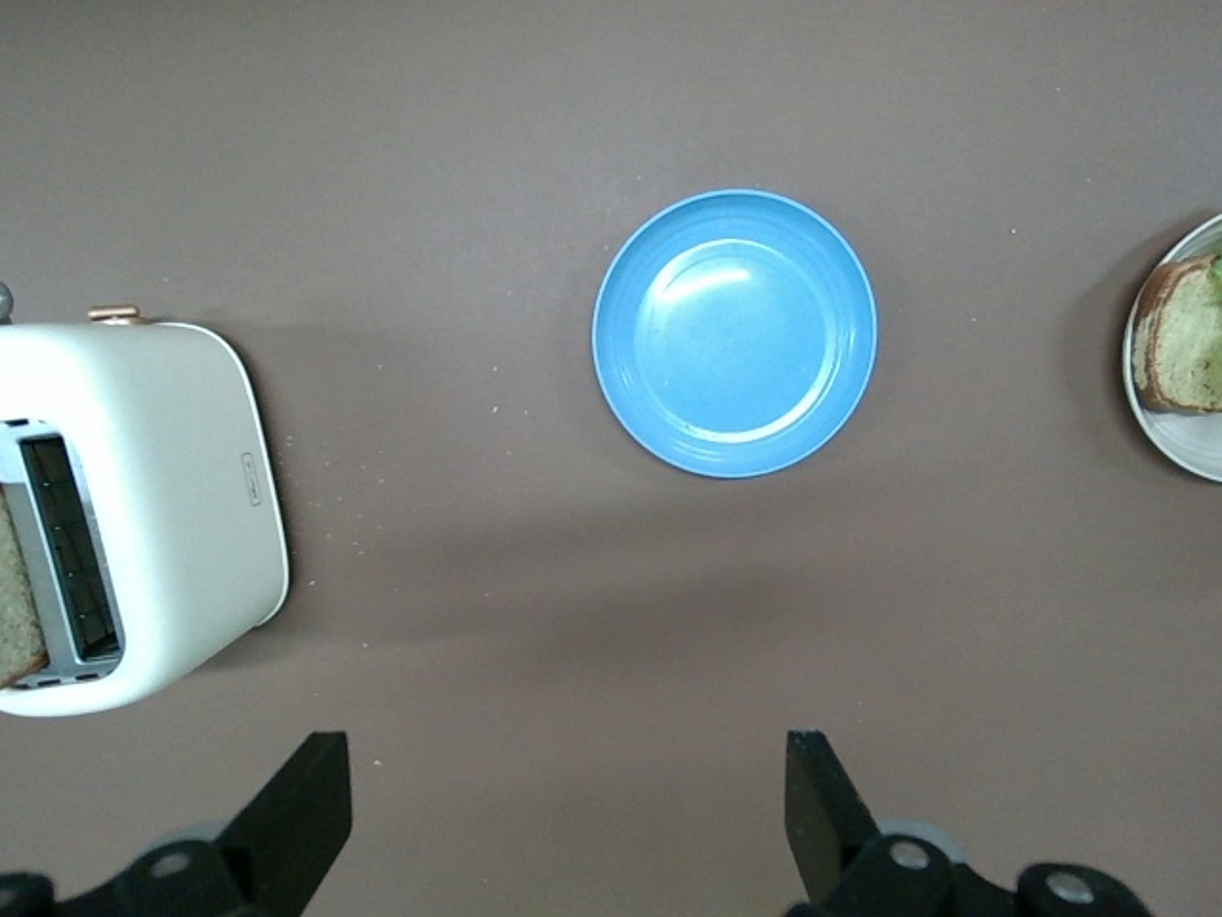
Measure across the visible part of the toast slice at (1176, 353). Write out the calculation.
Physical size: about 10.2 cm
Edges: (1176, 262), (1176, 411)
Size in pixels = 411 - 262 = 149 px
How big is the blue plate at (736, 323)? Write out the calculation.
Physical size: about 19.9 cm
Edges: (734, 190), (734, 476)
Size in pixels = 476 - 190 = 286 px
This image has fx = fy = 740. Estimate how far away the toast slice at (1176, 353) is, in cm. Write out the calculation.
Depth = focal length * physical size / size in pixels = 740 * 10.2 / 149 = 50.7 cm
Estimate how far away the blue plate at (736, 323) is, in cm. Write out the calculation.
Depth = focal length * physical size / size in pixels = 740 * 19.9 / 286 = 51.5 cm
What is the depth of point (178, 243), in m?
0.533
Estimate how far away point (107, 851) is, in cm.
61.0
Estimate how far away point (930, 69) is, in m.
0.508
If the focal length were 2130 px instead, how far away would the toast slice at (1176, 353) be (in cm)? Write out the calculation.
Depth = focal length * physical size / size in pixels = 2130 * 10.2 / 149 = 145.8 cm
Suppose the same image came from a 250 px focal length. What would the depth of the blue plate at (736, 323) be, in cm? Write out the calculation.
Depth = focal length * physical size / size in pixels = 250 * 19.9 / 286 = 17.4 cm
